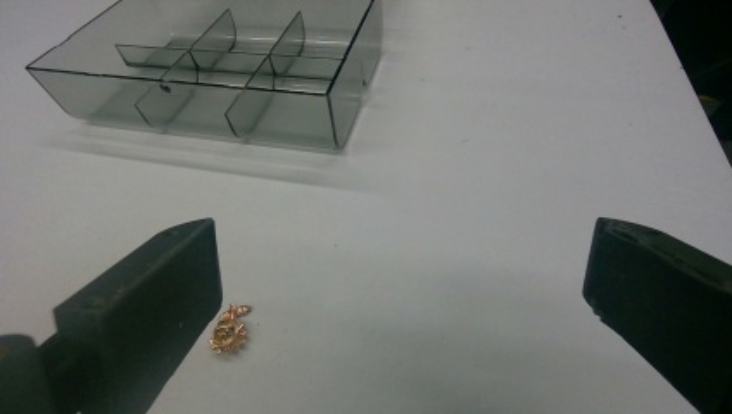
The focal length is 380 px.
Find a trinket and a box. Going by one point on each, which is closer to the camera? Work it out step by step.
Trinket: pixel (230, 330), depth ≈ 15.2 cm
Box: pixel (225, 73), depth ≈ 26.6 cm
Comparison: 15.2 < 26.6
Closer: trinket
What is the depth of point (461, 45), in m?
0.279
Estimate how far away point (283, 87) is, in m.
0.250
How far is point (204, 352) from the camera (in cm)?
14.8
